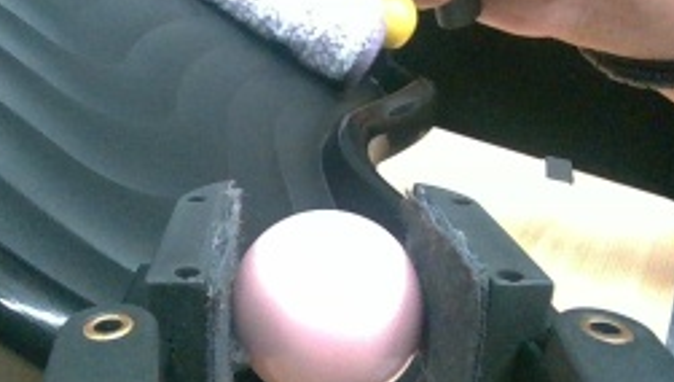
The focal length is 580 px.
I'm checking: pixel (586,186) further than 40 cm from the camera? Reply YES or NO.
YES
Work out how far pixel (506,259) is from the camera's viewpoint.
Maybe 7.8 cm.
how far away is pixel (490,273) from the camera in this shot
Somewhere near 7.5 cm.
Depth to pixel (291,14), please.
Depth: 27.1 cm.
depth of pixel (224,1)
I'd say 27.2 cm.
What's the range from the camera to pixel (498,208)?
43.4 cm from the camera.
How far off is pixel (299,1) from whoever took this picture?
27.4 cm.
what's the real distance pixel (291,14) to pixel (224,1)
roughly 3.3 cm
